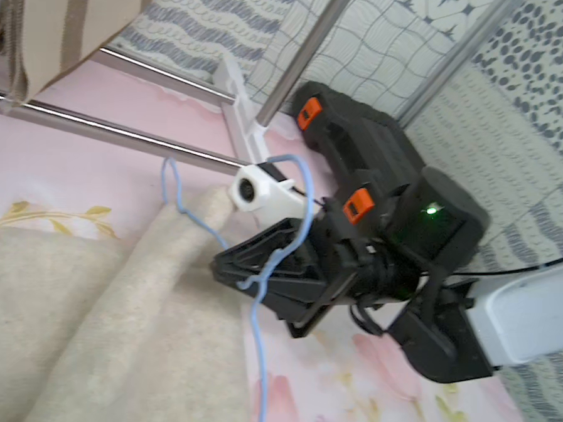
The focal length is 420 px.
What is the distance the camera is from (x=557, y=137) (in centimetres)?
76.0

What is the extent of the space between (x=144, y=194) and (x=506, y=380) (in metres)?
0.687

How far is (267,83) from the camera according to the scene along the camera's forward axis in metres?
0.847

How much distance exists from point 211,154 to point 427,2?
0.544m

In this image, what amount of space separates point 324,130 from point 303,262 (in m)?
0.499

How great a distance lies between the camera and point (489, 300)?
1.118 feet

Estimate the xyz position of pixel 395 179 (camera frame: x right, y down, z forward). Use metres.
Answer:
(0.200, -0.053, 0.761)

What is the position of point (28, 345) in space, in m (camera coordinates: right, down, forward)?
(-0.191, 0.095, 0.305)

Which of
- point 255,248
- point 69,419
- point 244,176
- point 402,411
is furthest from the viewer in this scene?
point 402,411

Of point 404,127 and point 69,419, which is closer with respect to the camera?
point 69,419

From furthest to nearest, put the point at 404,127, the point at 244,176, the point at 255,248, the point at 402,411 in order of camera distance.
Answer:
the point at 404,127 > the point at 402,411 > the point at 244,176 > the point at 255,248

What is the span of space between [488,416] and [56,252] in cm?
60.5

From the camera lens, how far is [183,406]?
0.341 meters

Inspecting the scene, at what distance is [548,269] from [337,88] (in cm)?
65.5

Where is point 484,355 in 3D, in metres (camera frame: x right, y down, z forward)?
(0.161, 0.108, 0.344)

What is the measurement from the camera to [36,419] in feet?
0.846

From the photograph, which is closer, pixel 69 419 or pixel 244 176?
pixel 69 419

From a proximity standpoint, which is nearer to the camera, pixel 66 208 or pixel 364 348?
pixel 66 208

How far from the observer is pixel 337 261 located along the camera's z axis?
1.029ft

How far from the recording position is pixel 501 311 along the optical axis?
13.33 inches

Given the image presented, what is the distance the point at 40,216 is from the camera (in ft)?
1.304

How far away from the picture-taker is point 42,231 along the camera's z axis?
390mm

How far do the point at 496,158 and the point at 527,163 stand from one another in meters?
0.059
